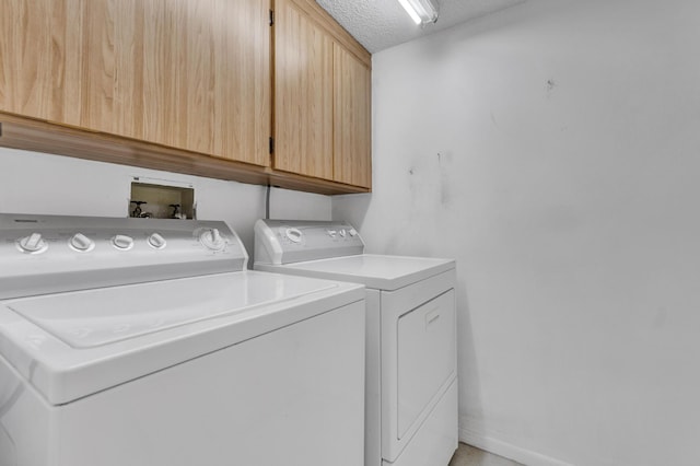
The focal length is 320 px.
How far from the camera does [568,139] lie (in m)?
1.50

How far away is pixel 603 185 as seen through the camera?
1.43m

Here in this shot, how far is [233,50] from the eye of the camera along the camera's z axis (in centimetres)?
116

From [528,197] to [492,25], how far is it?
918 mm

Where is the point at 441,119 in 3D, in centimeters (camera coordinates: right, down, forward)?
(52, -64, 182)

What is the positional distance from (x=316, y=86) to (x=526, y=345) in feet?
5.35

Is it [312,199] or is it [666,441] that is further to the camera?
[312,199]

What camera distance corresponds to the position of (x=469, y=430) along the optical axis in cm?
172

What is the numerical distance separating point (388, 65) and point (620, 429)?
2.20 metres

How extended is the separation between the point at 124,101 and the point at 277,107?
0.57m

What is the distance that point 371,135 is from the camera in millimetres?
2049

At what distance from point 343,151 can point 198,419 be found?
4.77 ft

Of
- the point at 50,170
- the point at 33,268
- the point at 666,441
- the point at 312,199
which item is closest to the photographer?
the point at 33,268

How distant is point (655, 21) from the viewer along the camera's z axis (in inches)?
52.7

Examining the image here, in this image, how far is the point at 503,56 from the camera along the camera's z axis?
5.41ft

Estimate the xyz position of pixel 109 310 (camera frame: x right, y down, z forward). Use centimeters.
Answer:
(-51, 16, 69)

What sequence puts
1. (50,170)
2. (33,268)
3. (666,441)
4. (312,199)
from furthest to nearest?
(312,199) → (666,441) → (50,170) → (33,268)

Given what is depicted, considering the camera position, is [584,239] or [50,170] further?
[584,239]

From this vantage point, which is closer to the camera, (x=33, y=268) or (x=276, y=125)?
(x=33, y=268)

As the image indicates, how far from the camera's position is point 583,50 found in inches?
58.1

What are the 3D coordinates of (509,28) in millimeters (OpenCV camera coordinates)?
(809, -1037, 1638)

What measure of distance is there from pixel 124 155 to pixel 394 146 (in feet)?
4.57

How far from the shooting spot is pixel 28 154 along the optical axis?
990mm
